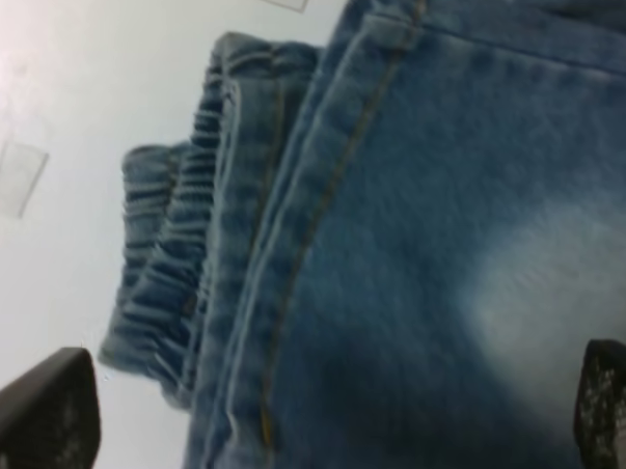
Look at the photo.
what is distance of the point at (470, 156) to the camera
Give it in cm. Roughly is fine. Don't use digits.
Twenty-three centimetres
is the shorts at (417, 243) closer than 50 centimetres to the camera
Yes
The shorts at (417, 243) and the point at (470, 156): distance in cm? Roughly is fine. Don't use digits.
Four centimetres
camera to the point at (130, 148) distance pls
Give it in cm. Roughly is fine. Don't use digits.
Twenty-five centimetres
